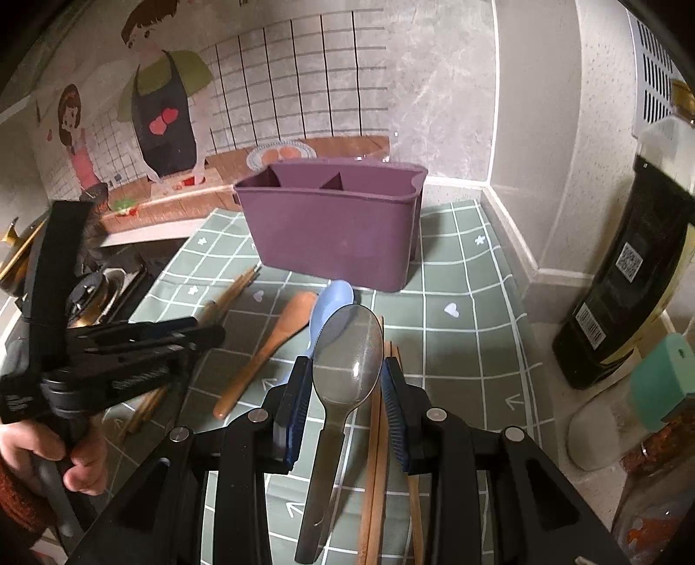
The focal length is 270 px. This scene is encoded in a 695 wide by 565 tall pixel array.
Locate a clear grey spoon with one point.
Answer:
(350, 352)

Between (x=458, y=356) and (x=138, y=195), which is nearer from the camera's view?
(x=458, y=356)

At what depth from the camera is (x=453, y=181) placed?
34.2 cm

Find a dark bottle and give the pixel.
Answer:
(626, 283)

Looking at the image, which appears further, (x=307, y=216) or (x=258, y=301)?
(x=258, y=301)

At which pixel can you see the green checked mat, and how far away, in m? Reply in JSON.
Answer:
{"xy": [469, 304], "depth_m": 0.242}

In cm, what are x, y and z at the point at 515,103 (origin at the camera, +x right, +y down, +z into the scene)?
(19.1, -21.6, 19.6)

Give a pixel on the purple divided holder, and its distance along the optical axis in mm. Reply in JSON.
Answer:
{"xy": [335, 235], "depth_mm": 241}

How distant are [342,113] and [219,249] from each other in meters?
0.263

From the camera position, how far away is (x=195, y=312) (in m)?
0.272

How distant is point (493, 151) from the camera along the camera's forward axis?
0.965ft

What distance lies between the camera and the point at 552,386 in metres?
0.172

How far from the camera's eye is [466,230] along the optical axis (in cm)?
31.0

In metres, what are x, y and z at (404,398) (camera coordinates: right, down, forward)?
(0.019, 0.035, 0.084)

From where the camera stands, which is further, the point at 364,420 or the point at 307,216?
the point at 307,216

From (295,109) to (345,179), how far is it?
0.507 ft

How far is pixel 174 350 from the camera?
11.7 cm

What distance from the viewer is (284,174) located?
298 mm

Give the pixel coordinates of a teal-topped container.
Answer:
(665, 383)

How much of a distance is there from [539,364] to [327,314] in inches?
7.40

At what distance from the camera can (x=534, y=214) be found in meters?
0.203

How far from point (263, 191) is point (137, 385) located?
0.201 meters
